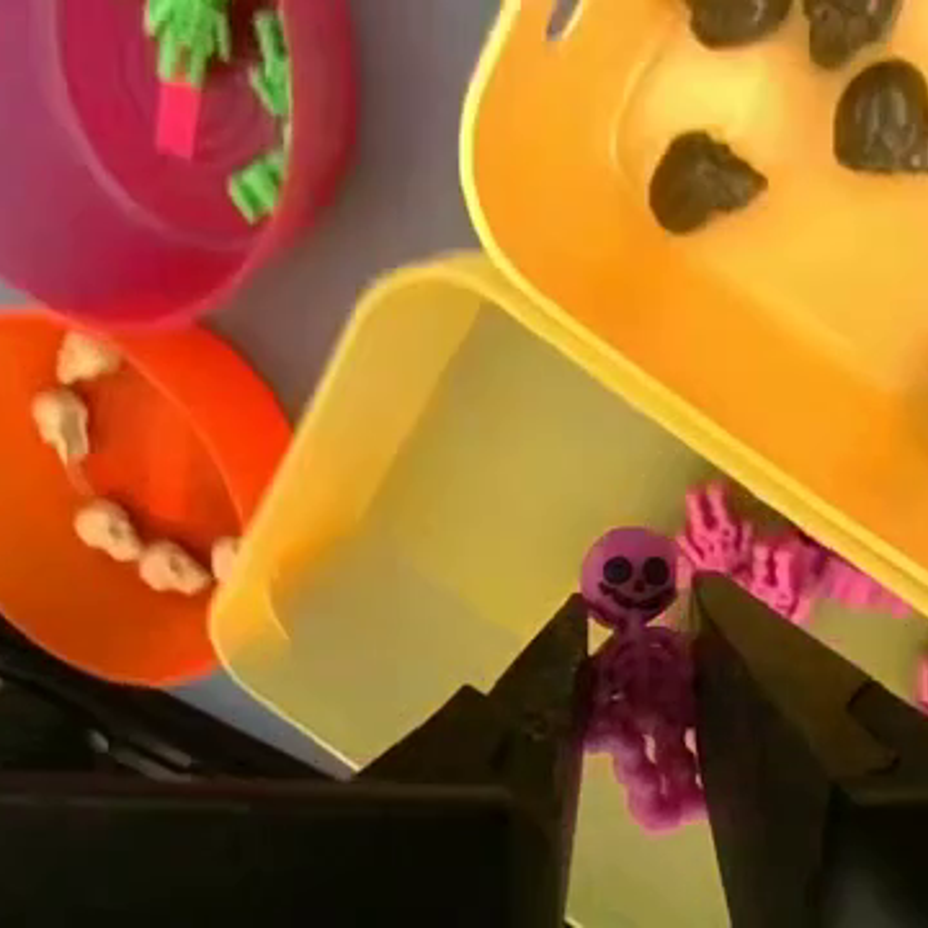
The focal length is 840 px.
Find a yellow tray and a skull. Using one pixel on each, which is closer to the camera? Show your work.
Yellow tray: at (473, 460), depth ≈ 23.8 cm
Skull: at (627, 578), depth ≈ 10.4 cm
Compare the depths: 10.4 < 23.8
Answer: skull
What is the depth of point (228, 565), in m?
0.272
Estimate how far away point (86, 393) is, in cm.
27.1
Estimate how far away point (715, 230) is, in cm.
18.8
